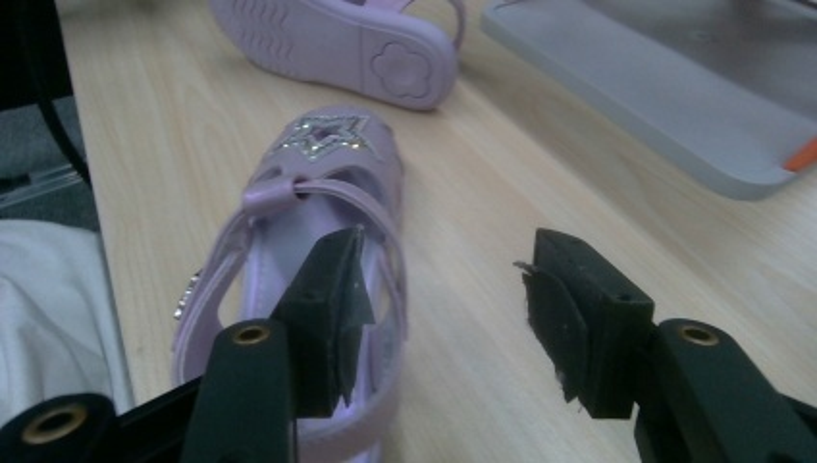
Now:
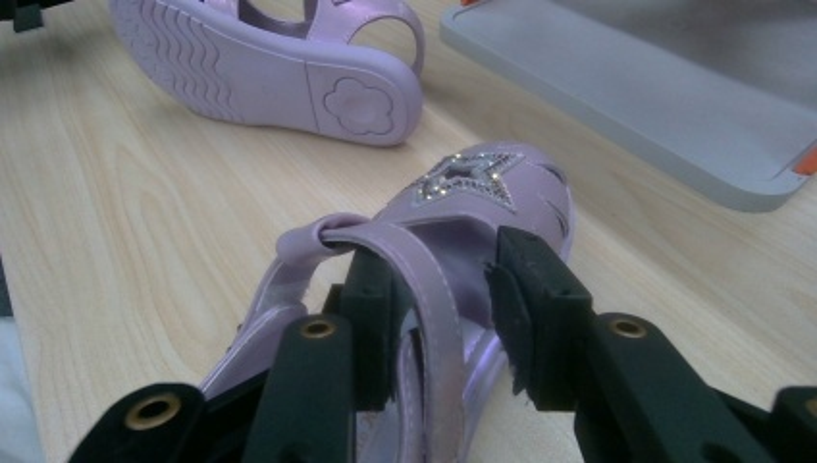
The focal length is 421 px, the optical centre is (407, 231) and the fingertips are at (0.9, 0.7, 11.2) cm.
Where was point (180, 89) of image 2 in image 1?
[247, 42]
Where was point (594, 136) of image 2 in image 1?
[607, 122]
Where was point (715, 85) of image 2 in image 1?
[724, 90]
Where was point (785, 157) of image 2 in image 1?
[775, 154]
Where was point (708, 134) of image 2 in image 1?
[709, 128]
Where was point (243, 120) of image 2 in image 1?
[298, 75]
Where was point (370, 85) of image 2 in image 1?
[414, 51]
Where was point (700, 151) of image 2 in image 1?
[699, 142]
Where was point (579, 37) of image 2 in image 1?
[605, 37]
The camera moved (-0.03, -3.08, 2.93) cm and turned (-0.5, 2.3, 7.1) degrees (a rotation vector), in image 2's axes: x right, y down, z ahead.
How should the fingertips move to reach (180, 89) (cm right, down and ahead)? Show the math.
Same point in image 1: (247, 42)
Lens distortion: small
Corrected for the turn = (247, 42) rotated by (0.5, -2.3, -7.1) degrees = (204, 57)
Disparity in y = 57 - 89 = -32 px
Pixels from centre = 57 - 231 = -174 px
Depth = (focal length · move down - pixels from centre · move ahead) / disparity = (421 · (-3.08) - (-174) · 2.93) / (-32) = (-1296.68 - (-509.82)) / (-32) = -786.86 / (-32) = 24.6 cm
Right of the camera ≈ -13.4 cm
Down from the camera ≈ -8.4 cm
From the fingertips = (right, down, depth) - fingertips = (-13.4, -8.4, 24.6) - (0.9, 0.7, 11.2) = (-14.3, -9.1, 13.4) cm
Would closing now pinch that exact spot? no
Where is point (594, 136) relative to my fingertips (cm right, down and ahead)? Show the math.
Same point in image 1: (607, 122)
Lens distortion: small
Corrected for the turn = (607, 122) rotated by (0.5, -2.3, -7.1) degrees = (572, 97)
Disparity in y = 97 - 136 = -39 px
Pixels from centre = 97 - 231 = -134 px
Depth = (focal length · move down - pixels from centre · move ahead) / disparity = (421 · (-3.08) - (-134) · 2.93) / (-39) = (-1296.68 - (-392.62)) / (-39) = -904.06 / (-39) = 23.2 cm
Right of the camera = (x - centre x) · depth / focal length = (594 - 407) · 23.2 / 421 = 10.3 cm
Down from the camera = (y - centre y) · depth / focal length = (136 - 231) · 23.2 / 421 = -5.2 cm
From the fingertips = (right, down, depth) - fingertips = (10.3, -5.2, 23.2) - (0.9, 0.7, 11.2) = (9.4, -5.9, 12.0) cm
Would closing now pinch that exact spot? no
